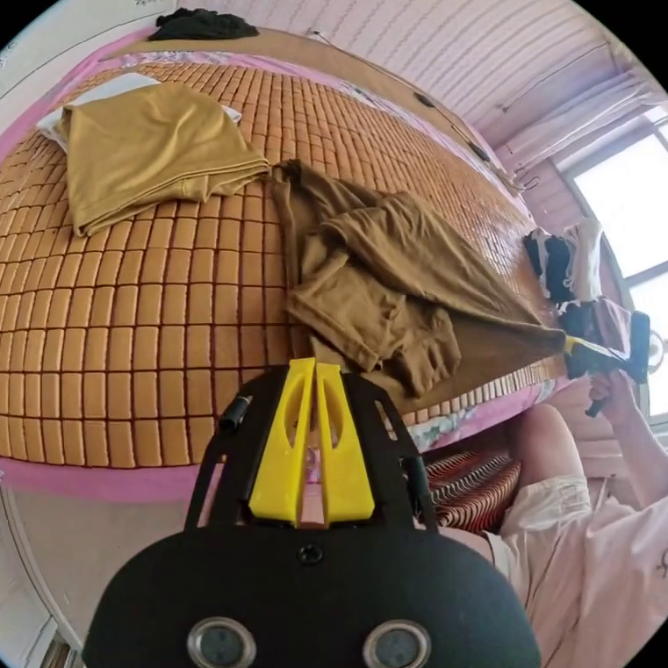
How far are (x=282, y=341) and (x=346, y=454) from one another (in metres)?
0.15

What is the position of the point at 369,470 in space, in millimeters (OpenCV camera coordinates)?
(11, 41, 68)

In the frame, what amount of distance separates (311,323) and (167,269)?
13.9cm

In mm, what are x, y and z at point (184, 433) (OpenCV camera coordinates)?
(-113, 73, 156)

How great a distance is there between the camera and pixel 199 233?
206 mm

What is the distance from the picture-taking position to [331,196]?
27.6 cm

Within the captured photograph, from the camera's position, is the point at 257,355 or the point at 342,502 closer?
the point at 342,502

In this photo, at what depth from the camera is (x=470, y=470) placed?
0.38m

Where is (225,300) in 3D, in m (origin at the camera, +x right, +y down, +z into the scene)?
(-0.093, -0.030, 0.200)

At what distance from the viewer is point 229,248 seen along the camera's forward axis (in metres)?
0.21

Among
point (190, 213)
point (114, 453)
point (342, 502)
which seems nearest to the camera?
point (342, 502)

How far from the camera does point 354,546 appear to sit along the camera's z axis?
0.04m

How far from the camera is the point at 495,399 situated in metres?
0.36

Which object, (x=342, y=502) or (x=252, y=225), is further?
(x=252, y=225)

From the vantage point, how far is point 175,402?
160mm

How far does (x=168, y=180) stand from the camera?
184mm

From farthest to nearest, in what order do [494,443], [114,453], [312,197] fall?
1. [494,443]
2. [312,197]
3. [114,453]

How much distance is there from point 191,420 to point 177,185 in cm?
21.7

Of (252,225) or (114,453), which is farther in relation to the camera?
(252,225)

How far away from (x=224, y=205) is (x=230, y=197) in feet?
0.05

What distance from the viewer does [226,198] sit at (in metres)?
0.23

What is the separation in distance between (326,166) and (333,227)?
0.17 metres

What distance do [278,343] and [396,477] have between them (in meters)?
0.17
